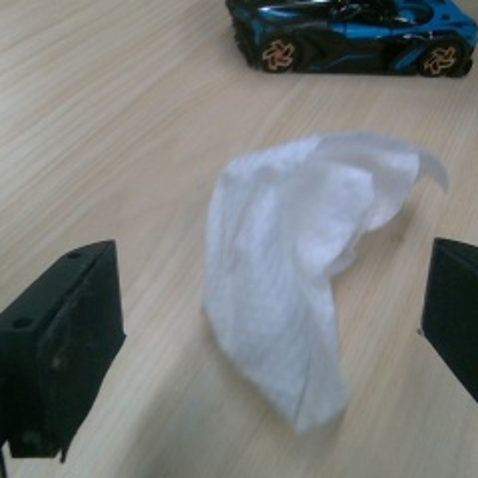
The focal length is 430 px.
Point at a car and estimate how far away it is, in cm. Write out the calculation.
Position in the image: (403, 36)
Opposite edges: (236, 38), (477, 38)
Span in pixels = 477 - 236 = 241 px
Actual span ≈ 12.9 cm
Depth = focal length * actual span / span in pixels = 430 * 12.9 / 241 = 23.0 cm
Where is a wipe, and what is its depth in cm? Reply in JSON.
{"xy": [273, 311], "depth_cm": 10.7}
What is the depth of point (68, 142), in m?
0.196
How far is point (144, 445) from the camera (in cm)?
13.1
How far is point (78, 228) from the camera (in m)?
0.172
